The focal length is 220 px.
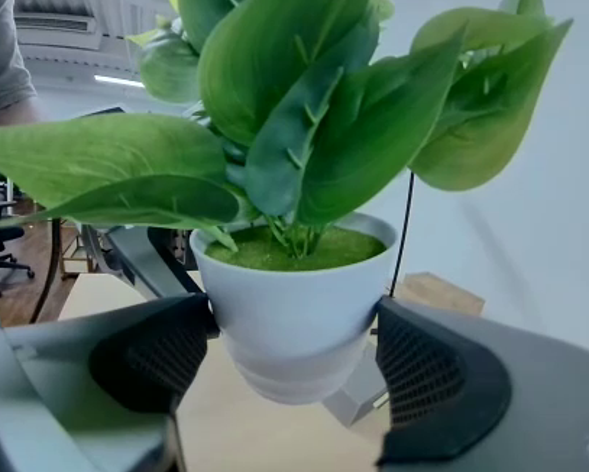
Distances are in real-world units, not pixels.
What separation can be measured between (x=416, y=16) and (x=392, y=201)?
792 millimetres

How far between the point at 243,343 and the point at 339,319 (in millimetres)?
37

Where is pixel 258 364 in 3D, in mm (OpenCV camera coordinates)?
(-14, 52, 84)

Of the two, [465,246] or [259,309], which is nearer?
[259,309]

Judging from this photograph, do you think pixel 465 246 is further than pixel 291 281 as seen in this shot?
Yes

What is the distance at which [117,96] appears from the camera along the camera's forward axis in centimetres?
326.1

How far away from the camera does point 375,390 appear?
0.277 metres

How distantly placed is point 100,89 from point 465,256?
5.968 m

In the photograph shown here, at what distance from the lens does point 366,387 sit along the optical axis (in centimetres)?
28.2

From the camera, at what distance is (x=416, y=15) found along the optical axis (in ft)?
1.778

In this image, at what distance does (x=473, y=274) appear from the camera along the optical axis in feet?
1.865

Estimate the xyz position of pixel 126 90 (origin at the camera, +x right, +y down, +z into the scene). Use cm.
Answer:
(-360.5, -291.7, 326.8)

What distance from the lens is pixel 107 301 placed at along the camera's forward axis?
0.429m

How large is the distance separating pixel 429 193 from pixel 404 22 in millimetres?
743

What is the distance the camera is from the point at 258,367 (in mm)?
86

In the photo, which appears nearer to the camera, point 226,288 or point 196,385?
point 226,288

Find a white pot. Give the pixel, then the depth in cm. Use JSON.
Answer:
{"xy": [293, 307], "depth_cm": 6.6}

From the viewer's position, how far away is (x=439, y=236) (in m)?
0.656
